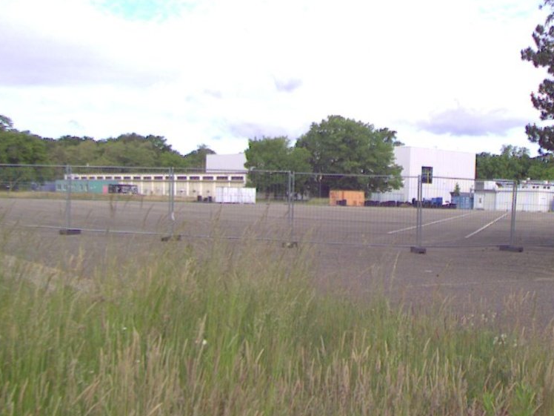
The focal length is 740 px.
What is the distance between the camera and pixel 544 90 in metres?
23.6

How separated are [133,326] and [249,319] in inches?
31.9

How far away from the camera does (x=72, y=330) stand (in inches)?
227

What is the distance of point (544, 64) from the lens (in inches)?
933

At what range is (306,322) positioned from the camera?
6.02 metres

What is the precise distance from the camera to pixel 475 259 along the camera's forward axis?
682 inches

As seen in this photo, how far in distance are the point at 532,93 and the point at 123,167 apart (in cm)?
1450

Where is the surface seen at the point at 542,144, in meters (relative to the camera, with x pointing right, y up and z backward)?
(9.14, 2.08, -24.59)

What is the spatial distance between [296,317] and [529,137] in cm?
1974

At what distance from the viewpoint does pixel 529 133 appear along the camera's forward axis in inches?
924

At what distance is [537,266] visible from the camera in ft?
52.6

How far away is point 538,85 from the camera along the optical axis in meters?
23.6

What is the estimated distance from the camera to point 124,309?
4.54 m

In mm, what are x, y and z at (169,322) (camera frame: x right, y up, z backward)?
(-748, -782, -5301)

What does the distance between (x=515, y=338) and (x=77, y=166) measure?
16.8 meters

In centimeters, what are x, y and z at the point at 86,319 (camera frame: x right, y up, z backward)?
(-122, -70, -489)
